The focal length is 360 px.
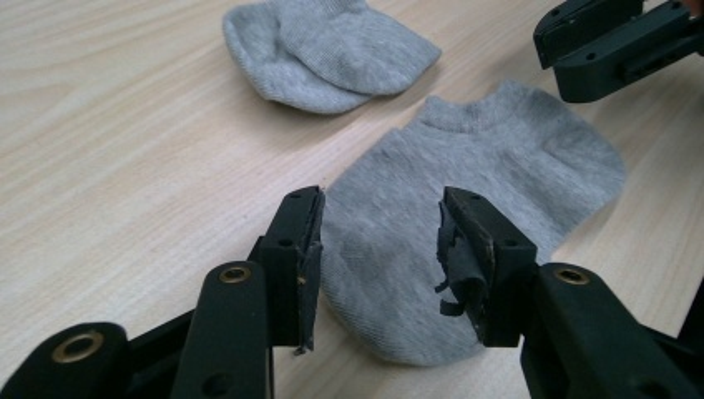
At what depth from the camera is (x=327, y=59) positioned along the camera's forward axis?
153 millimetres

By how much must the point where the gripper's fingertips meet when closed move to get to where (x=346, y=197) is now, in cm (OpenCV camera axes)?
(-1.2, -0.7, 2.0)

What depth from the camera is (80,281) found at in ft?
0.37

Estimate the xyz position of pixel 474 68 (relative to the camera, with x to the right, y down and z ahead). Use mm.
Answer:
(65, -68, 188)

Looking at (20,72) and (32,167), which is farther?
(20,72)

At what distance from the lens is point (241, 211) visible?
132mm

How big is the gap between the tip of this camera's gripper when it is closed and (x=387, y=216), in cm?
2.1

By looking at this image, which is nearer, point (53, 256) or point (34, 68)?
point (53, 256)

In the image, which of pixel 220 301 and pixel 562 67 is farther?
pixel 562 67

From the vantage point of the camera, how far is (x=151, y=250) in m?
0.12

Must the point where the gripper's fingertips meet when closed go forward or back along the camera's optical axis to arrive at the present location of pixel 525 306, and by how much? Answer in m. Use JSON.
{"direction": "back", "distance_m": 0.043}

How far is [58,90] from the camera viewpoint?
0.15 meters

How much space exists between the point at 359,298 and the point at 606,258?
0.10 metres

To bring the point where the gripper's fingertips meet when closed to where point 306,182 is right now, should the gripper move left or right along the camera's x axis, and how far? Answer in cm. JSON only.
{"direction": "left", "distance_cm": 2.8}

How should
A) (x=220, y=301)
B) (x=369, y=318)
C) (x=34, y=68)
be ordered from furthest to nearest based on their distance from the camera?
(x=34, y=68) → (x=369, y=318) → (x=220, y=301)

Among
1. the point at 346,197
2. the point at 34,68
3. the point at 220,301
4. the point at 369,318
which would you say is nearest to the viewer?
the point at 220,301

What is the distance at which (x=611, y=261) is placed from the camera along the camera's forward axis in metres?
0.14

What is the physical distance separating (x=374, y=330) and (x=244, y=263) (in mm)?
55

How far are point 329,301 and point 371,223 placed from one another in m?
0.03

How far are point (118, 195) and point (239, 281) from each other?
0.09m

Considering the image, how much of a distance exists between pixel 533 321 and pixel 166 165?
0.433ft

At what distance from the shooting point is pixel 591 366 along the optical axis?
0.151 feet

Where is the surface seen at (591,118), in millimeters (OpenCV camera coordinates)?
(122, -40, 180)

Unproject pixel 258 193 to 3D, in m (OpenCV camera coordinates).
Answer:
(-0.035, -0.002, 0.137)

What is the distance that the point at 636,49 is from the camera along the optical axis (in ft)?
0.42

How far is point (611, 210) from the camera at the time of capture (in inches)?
6.02
